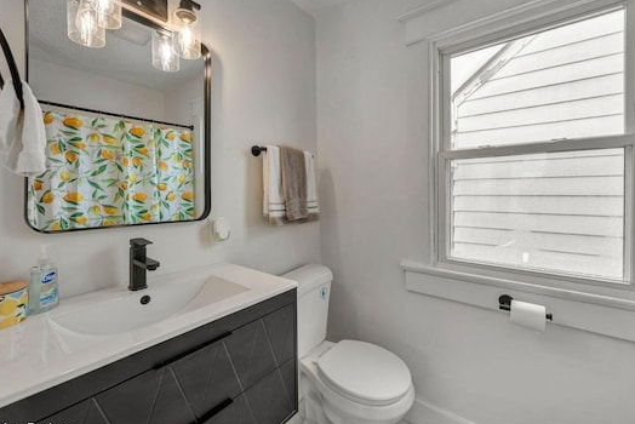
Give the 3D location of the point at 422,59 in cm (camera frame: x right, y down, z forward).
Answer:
(51, -75, 135)

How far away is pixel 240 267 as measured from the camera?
4.15ft

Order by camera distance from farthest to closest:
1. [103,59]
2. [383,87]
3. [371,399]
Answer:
[383,87], [371,399], [103,59]

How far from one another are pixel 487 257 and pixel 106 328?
58.2 inches

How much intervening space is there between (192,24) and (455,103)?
123 centimetres

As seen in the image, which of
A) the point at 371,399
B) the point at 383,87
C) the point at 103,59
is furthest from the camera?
the point at 383,87

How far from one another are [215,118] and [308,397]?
1420mm

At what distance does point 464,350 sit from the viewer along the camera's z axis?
53.7 inches

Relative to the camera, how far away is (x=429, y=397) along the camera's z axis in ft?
4.89

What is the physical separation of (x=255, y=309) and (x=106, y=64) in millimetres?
965

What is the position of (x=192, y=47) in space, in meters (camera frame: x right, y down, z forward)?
(-0.50, -0.66, 1.12)

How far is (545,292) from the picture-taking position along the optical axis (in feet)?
3.72

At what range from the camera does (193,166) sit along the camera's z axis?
120 cm

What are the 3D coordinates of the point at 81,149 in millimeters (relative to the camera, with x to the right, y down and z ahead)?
(-758, -205, 921)

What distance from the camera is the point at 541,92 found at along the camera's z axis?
114cm

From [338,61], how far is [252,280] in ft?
4.39

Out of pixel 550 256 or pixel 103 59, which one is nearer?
pixel 103 59

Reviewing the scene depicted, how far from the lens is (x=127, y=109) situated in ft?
3.32

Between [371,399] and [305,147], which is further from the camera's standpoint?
[305,147]

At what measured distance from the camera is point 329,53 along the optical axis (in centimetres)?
170

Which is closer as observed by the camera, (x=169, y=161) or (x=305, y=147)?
(x=169, y=161)

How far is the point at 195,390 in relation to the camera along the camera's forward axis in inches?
31.3

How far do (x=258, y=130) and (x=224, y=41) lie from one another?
420mm
